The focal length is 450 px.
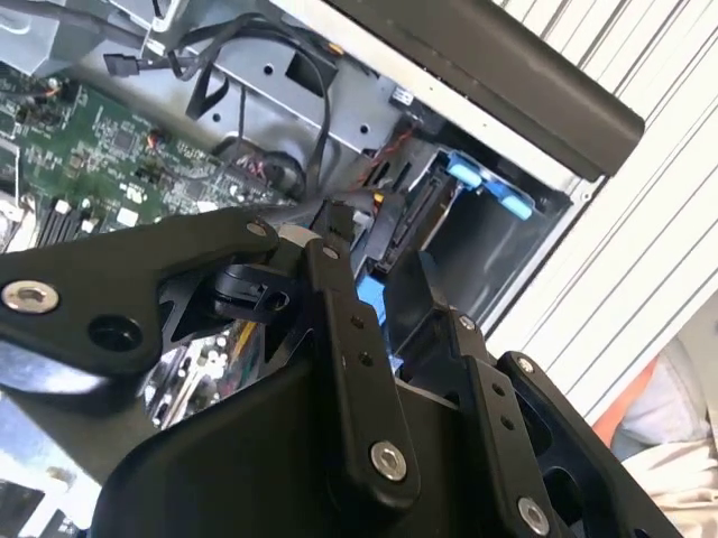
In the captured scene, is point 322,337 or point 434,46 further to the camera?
point 434,46

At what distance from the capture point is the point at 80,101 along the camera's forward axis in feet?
1.010

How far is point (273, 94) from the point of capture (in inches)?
9.59

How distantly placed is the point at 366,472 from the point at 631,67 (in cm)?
40.5

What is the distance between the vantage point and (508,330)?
0.428m

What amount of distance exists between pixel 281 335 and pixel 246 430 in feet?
0.142

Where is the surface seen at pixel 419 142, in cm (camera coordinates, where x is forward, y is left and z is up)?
(24.3, -3.3, 6.9)

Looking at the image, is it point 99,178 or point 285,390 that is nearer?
point 285,390

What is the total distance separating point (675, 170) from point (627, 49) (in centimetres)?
11.6

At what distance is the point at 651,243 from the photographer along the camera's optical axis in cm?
40.8

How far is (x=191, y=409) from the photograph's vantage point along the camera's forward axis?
1.314 ft

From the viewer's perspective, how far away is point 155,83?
31.6cm

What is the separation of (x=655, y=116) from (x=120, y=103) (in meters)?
0.420

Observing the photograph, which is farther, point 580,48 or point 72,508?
point 580,48

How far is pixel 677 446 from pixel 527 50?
30.04 inches

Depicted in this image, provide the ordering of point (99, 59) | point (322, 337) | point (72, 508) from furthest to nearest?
1. point (99, 59)
2. point (322, 337)
3. point (72, 508)

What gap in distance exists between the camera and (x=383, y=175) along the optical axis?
0.273m

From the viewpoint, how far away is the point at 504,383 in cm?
9.7

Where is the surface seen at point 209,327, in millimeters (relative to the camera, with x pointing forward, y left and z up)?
(101, 34, -14)

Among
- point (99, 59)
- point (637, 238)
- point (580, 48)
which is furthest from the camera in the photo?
point (637, 238)

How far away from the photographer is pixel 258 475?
61mm

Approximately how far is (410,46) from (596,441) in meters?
0.154

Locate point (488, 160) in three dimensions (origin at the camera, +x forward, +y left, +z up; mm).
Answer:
(212, -63, 52)
